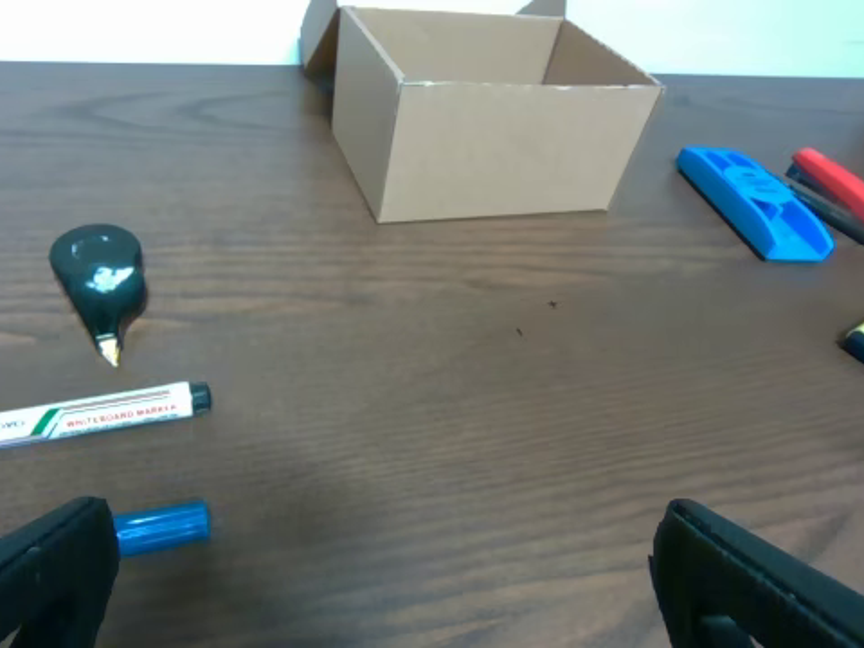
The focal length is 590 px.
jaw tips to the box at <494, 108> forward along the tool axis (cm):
30.5
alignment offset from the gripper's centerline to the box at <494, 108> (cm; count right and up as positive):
(6.9, 3.4)
